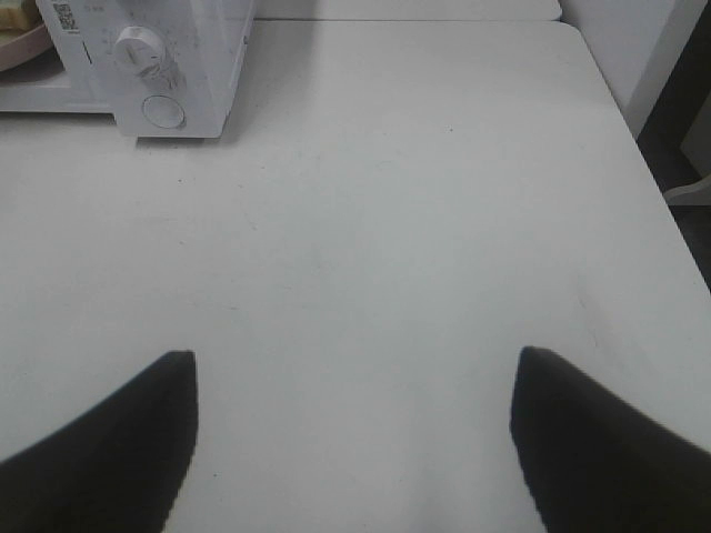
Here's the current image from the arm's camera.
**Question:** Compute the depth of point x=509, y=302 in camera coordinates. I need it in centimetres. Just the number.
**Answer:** 42.4

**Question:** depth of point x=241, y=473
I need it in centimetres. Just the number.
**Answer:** 34.3

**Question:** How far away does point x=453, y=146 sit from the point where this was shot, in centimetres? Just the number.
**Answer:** 54.2

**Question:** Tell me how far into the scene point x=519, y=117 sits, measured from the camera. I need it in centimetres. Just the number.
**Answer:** 57.1

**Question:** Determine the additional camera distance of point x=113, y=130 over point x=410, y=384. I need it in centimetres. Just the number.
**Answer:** 17.2

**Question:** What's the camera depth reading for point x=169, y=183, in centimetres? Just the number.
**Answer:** 50.5

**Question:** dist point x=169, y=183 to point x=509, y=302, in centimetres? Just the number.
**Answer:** 31.3

